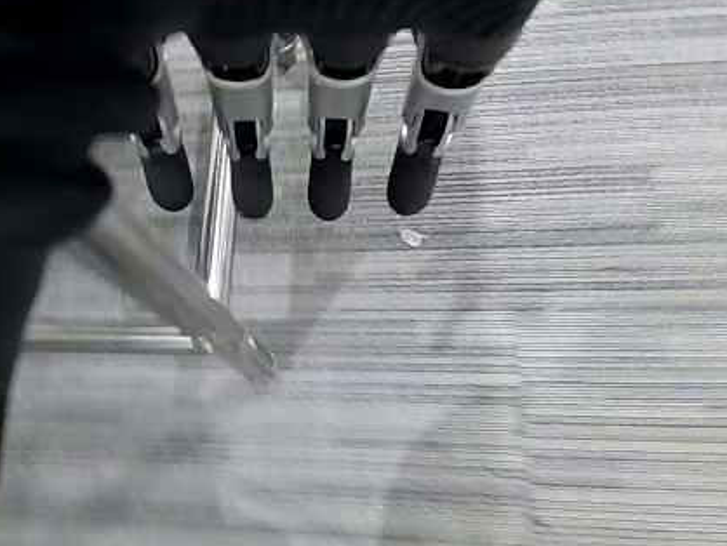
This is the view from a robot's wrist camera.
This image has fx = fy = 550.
camera-nearest of the spot at pixel (626, 70) and the spot at pixel (122, 459):
the spot at pixel (122, 459)
depth of the spot at pixel (303, 348):
56cm
lens-to-spot at pixel (310, 423) distance:
54cm
the spot at pixel (42, 492) distance from lens:
52cm
the spot at pixel (586, 209) camera depth:
61cm
distance camera to the spot at pixel (623, 372):
56cm
